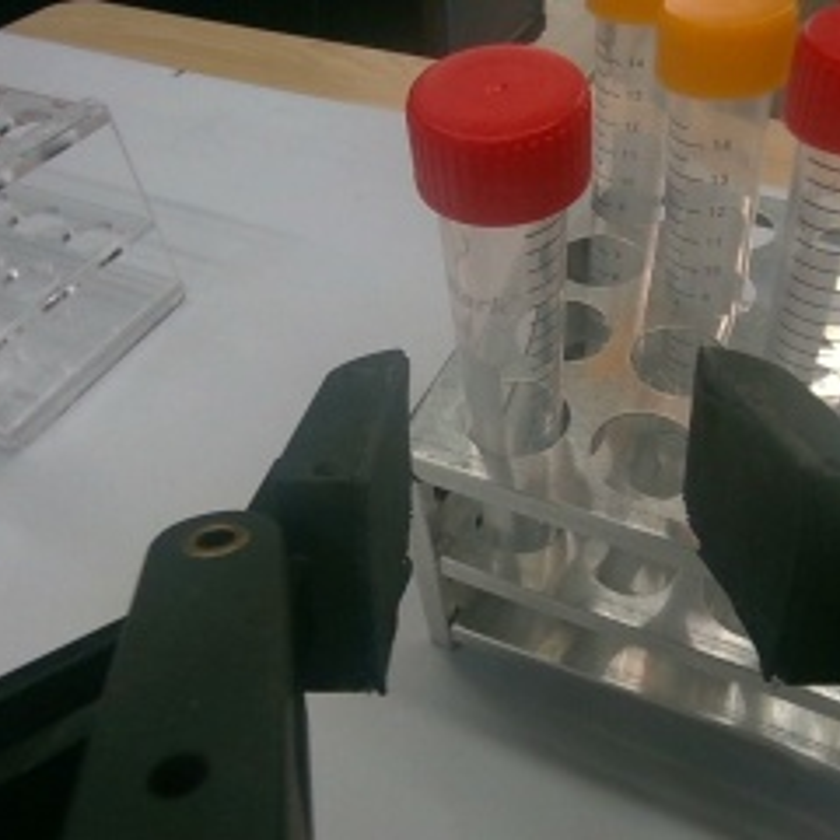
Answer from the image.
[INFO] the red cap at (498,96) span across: 20 mm
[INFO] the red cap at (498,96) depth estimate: 83 mm
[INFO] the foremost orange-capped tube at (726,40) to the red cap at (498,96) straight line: 47 mm
